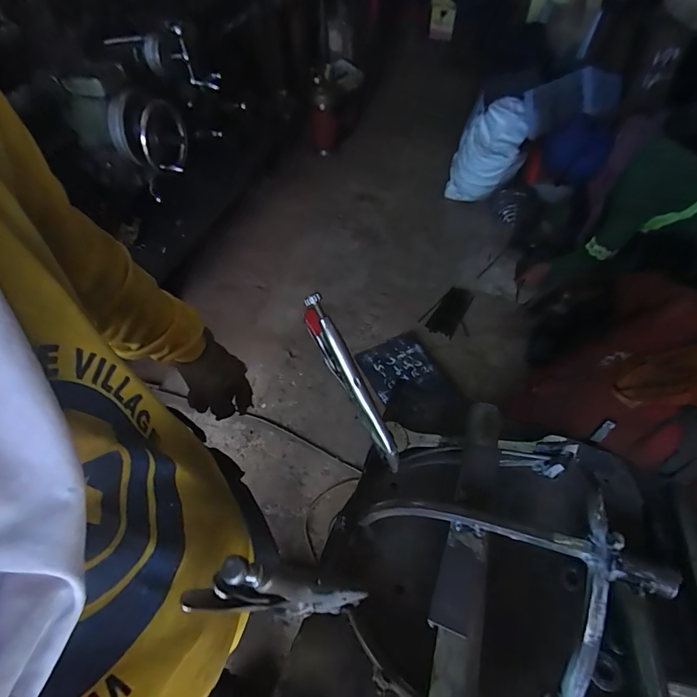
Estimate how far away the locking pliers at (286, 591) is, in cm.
27.5
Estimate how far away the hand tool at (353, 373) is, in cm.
40.8
